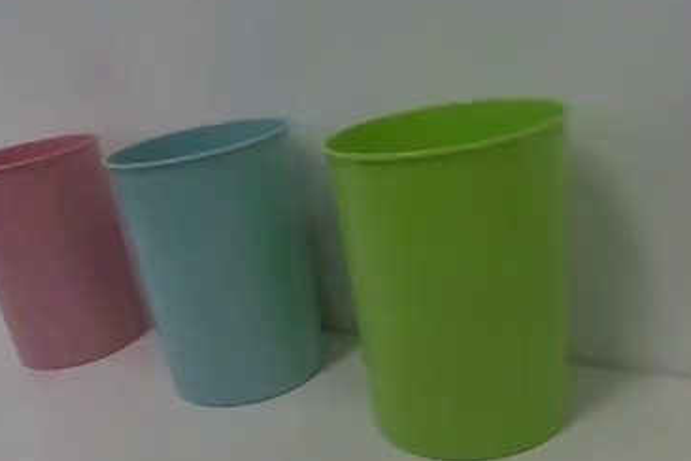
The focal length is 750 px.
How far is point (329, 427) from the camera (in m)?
0.599
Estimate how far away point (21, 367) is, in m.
0.833
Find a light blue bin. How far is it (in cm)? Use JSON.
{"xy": [219, 261], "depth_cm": 60.2}
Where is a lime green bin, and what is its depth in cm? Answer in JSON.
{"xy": [457, 278], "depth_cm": 46.5}
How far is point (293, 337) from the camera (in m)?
0.654
